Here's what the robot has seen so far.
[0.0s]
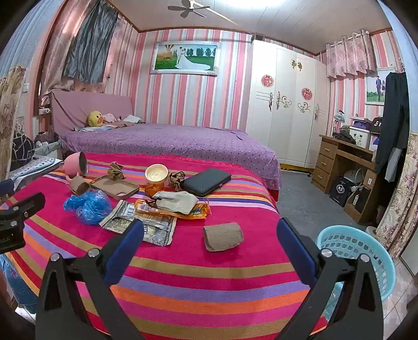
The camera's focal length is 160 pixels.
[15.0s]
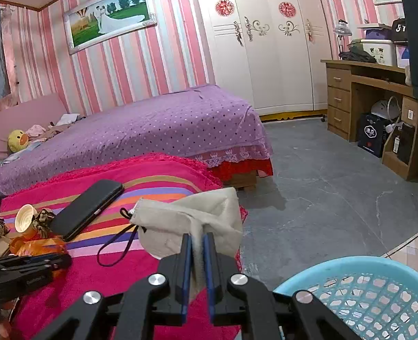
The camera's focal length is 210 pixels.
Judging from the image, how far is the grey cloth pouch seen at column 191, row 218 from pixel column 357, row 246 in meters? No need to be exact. 0.9
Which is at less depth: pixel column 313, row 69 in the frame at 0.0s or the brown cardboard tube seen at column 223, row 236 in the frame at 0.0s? brown cardboard tube seen at column 223, row 236 in the frame at 0.0s
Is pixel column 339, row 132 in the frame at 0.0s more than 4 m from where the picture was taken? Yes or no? No
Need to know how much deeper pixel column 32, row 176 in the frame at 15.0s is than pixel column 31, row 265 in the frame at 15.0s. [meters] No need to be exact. 0.8
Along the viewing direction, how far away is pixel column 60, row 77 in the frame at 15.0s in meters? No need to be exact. 2.4
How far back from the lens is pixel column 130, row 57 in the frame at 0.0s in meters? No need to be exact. 2.4
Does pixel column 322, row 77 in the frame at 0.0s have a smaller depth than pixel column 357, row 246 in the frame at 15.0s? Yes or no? No
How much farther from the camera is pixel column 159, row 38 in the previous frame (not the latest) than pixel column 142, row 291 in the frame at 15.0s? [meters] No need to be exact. 2.3
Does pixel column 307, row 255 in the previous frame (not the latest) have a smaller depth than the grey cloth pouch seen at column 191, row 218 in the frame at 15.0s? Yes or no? Yes
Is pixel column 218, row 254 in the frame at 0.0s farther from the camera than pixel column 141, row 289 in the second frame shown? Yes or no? Yes
